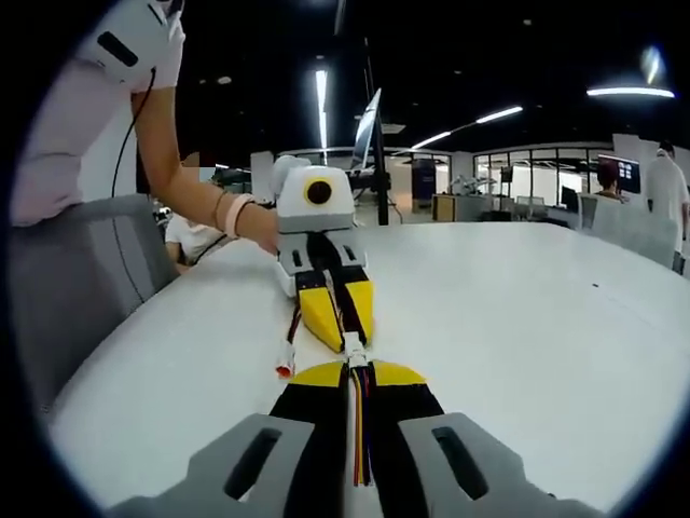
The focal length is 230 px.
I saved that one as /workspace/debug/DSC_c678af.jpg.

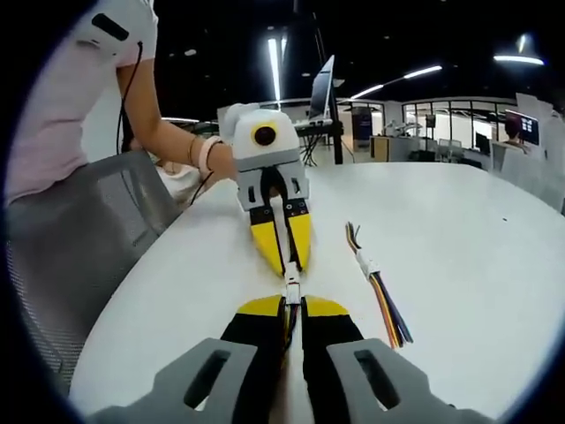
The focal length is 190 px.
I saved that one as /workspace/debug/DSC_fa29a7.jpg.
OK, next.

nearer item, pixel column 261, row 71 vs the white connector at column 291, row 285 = The white connector at column 291, row 285.
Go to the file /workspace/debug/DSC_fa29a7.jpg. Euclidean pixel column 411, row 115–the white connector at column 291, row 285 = 268.3 in.
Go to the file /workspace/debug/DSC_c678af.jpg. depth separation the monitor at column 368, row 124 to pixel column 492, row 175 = 173.7 in.
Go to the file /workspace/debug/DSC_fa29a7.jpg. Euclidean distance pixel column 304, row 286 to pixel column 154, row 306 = 5.5 in.
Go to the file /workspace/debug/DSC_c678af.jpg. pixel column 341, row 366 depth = 4.2 in.
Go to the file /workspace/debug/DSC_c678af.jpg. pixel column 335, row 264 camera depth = 8.2 in.
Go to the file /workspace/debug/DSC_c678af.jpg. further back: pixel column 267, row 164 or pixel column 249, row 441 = Pixel column 267, row 164.
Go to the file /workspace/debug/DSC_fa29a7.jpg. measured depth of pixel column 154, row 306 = 5.0 in.
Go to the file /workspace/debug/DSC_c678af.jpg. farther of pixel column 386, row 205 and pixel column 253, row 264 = Pixel column 386, row 205.
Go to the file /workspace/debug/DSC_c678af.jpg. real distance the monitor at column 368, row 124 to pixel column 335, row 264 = 22.1 in.
